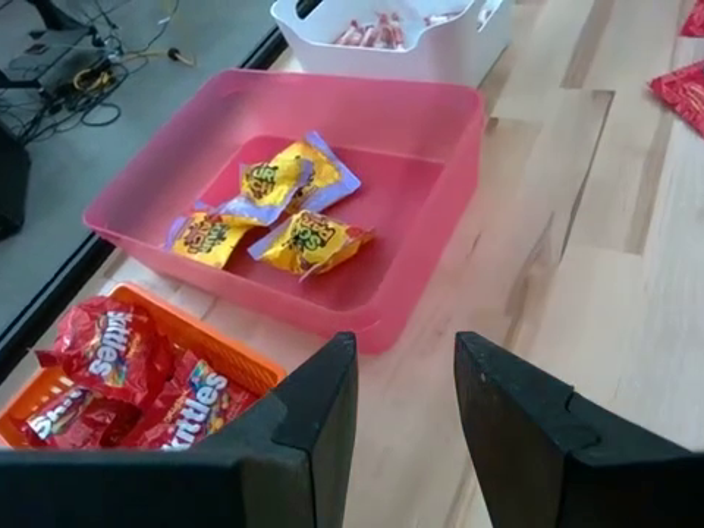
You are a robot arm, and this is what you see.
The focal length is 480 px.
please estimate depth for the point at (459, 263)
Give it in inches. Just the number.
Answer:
12.5
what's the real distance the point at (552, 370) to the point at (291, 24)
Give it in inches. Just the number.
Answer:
15.1
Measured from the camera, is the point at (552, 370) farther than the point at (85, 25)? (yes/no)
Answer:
No
